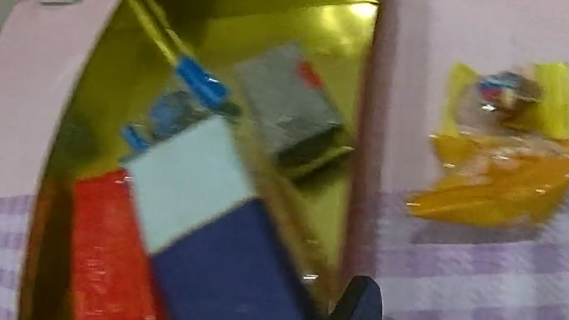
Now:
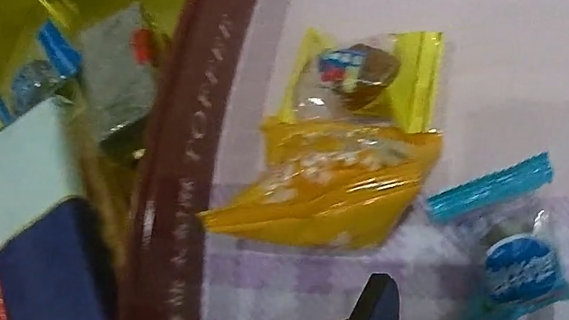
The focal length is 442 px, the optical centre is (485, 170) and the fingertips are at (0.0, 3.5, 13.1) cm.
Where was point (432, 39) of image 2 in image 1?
[562, 68]
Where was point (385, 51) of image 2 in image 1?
[528, 77]
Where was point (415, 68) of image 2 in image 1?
[553, 89]
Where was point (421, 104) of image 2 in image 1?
[562, 116]
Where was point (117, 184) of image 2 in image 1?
[288, 192]
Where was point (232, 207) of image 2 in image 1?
[437, 191]
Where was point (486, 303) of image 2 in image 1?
out of view
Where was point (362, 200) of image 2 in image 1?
[537, 185]
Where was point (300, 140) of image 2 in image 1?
[474, 144]
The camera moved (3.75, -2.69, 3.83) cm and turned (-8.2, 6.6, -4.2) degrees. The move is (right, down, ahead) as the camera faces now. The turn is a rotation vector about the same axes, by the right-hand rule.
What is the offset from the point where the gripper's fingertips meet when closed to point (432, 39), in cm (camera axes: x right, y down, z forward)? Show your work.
In image 1: (562, 68)
Lens distortion: small
Corrected for the turn = (562, 68) rotated by (8.2, -6.6, 4.2) degrees = (522, 5)
Disparity in x = 522 - 432 = 90 px
Pixels from centre = 522 - 485 = 37 px
Depth = (focal length * move right - pixels from centre * move ahead) / disparity = (442 * 3.75 - 37 * 3.83) / 90 = (1657.5 - 141.71) / 90 = 1515.79 / 90 = 16.8 cm
Right of the camera: about -2.1 cm
Down from the camera: about -5.2 cm
From the fingertips = (right, down, depth) - fingertips = (-2.1, -5.2, 16.8) - (0.0, 3.5, 13.1) = (-2.1, -8.7, 3.7) cm
Between the fingers? no
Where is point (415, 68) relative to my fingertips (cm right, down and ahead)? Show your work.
In image 1: (553, 89)
Lens distortion: small
Corrected for the turn = (553, 89) rotated by (8.2, -6.6, 4.2) degrees = (511, 26)
Disparity in x = 511 - 415 = 96 px
Pixels from centre = 511 - 485 = 26 px
Depth = (focal length * move right - pixels from centre * move ahead) / disparity = (442 * 3.75 - 26 * 3.83) / 96 = (1657.5 - 99.58) / 96 = 1557.92 / 96 = 16.2 cm
Right of the camera = (x - centre x) * depth / focal length = (415 - 485) * 16.2 / 442 = -2.6 cm
Down from the camera = (y - centre y) * depth / focal length = (68 - 170) * 16.2 / 442 = -3.7 cm
From the fingertips = (right, down, depth) - fingertips = (-2.6, -3.7, 16.2) - (0.0, 3.5, 13.1) = (-2.6, -7.2, 3.1) cm
Between the fingers? no
